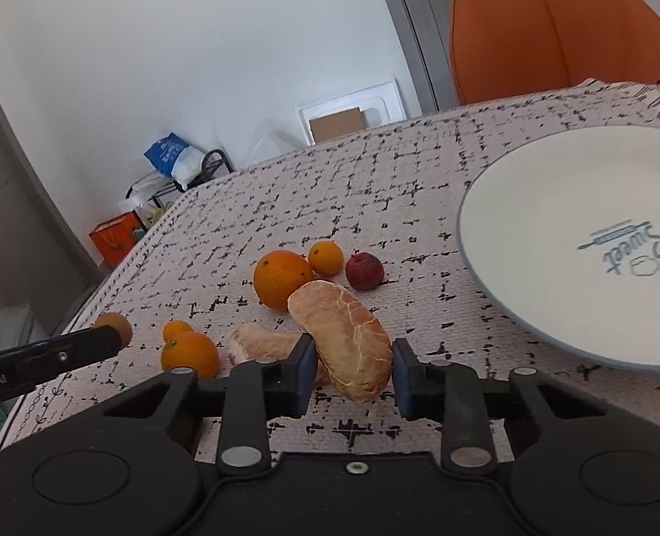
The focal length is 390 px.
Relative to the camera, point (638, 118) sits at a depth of 270 millimetres.
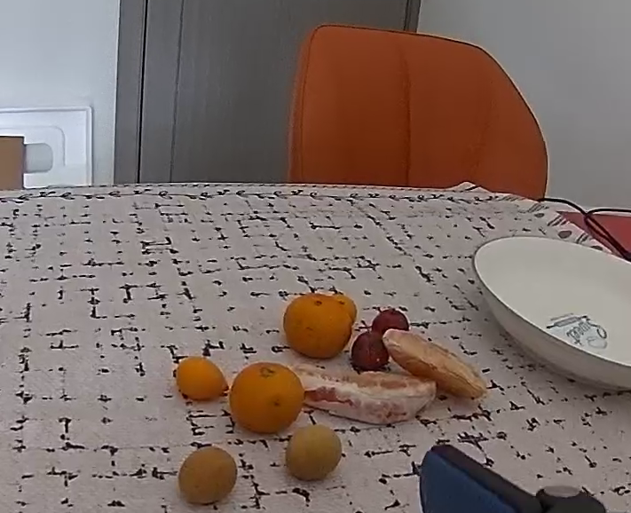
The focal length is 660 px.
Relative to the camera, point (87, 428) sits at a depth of 314 millimetres.
